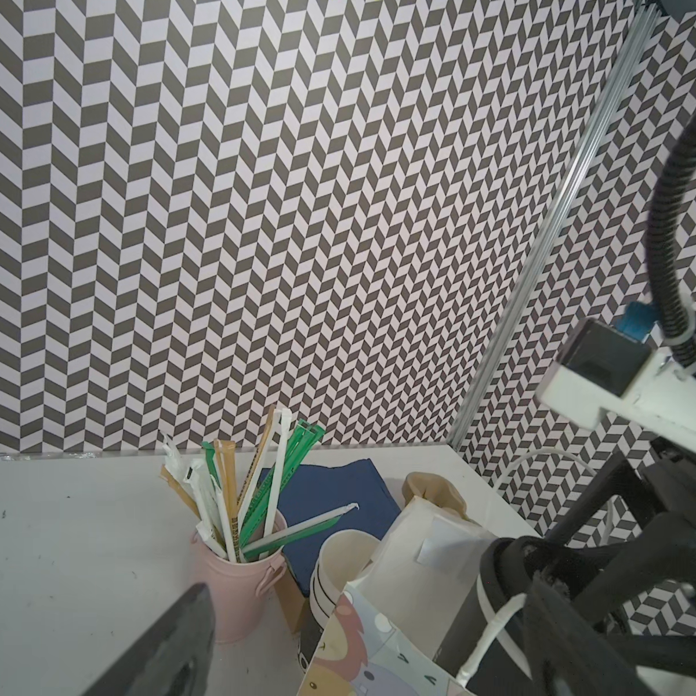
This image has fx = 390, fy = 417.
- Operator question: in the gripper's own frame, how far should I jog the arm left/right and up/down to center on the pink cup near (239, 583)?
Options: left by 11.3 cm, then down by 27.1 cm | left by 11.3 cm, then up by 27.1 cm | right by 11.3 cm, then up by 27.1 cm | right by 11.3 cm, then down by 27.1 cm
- left by 11.3 cm, then down by 27.1 cm
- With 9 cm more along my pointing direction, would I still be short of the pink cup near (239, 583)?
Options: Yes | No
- Yes
